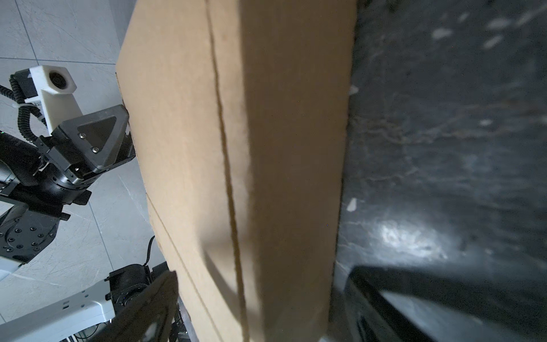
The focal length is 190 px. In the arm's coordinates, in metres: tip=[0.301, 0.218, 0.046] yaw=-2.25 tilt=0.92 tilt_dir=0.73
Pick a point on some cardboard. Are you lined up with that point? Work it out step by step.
Cardboard: at (234, 73)
Where the gripper would land if lowered vertically: (259, 281)
Error right in the image ≈ 0.011 m, ignoring height (the point only appears left of the landing spot because of the viewpoint)
Error up in the image ≈ 0.085 m
Image right, in the arm's axes = (cos(yaw), sin(yaw)) = (cos(-2.25), sin(-2.25)) = (-0.628, -0.778)
Image up, in the arm's axes = (-sin(yaw), cos(yaw)) = (0.778, -0.628)
Move = error right · image right + error up · image up = 0.011 · (-0.628, -0.778) + 0.085 · (0.778, -0.628) = (0.059, -0.062) m
New position = tip + move = (0.301, 0.218) + (0.059, -0.062) = (0.360, 0.156) m
Distance to move = √(0.059² + (-0.062)²) = 0.086 m
Lined up (within 0.02 m)? 0.086 ≥ 0.02, so no
